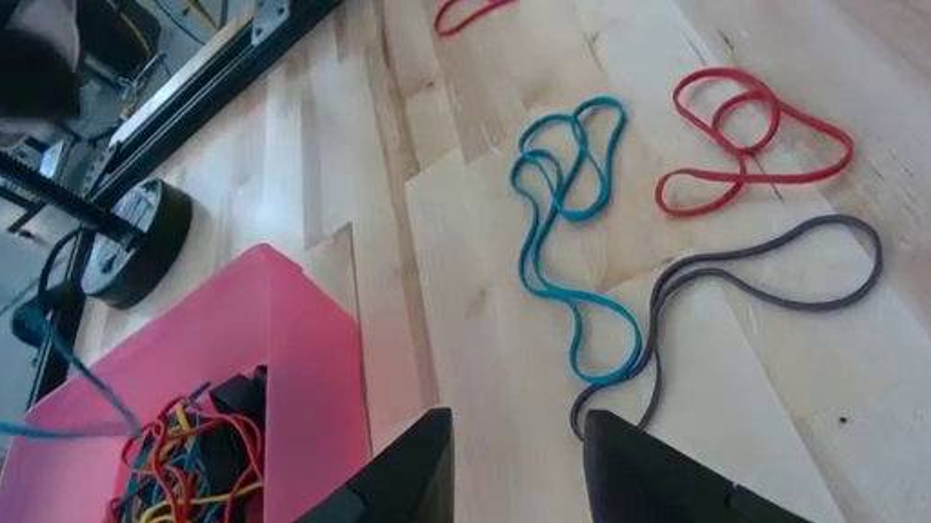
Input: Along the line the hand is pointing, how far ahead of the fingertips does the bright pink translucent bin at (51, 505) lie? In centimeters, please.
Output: roughly 22.1 cm
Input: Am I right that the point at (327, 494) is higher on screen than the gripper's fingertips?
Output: no
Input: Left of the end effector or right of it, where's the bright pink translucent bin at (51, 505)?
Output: left
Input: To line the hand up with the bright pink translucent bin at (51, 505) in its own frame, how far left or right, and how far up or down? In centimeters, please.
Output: 28.2 cm left / 18.1 cm down
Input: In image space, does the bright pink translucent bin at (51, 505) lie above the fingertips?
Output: no
